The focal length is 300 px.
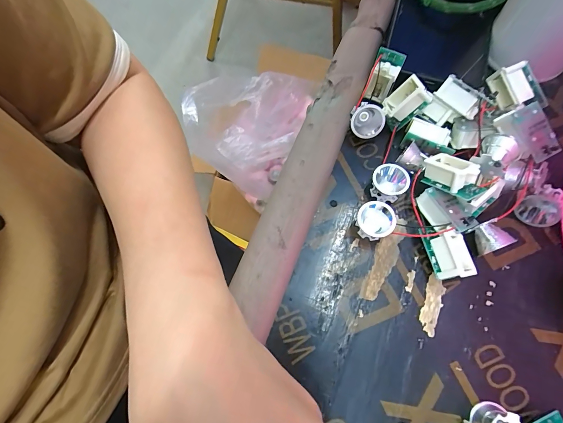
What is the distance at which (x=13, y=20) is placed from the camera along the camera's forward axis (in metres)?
0.156

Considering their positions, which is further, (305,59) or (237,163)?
(305,59)

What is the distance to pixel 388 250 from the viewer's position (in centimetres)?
19.7

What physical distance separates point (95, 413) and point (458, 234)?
0.910ft

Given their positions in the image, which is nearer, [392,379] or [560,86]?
[392,379]

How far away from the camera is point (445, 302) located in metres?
0.185

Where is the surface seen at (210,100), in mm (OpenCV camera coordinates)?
(-121, -188, 512)

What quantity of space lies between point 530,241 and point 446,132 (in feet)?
0.289

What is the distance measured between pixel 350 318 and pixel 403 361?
37 mm

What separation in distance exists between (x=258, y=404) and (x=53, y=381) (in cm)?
18.6

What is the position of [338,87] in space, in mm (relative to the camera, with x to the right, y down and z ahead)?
(43, -94, 230)

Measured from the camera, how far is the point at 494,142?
175mm

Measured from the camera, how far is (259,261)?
0.186 meters

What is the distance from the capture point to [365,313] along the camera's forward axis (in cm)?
18.4

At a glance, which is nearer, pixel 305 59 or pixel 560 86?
pixel 560 86

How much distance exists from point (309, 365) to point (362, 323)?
0.040m

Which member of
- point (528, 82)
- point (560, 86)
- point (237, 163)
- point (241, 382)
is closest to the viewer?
point (241, 382)

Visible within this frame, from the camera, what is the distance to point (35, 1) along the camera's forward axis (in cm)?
16.4

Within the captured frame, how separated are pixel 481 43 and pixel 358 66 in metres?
0.117

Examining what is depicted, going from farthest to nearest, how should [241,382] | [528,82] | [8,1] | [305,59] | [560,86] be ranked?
[305,59]
[560,86]
[528,82]
[8,1]
[241,382]

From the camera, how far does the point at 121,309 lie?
0.241 m

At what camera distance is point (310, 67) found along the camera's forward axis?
1057 mm

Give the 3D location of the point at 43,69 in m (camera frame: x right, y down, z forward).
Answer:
(-0.143, -0.085, 0.182)
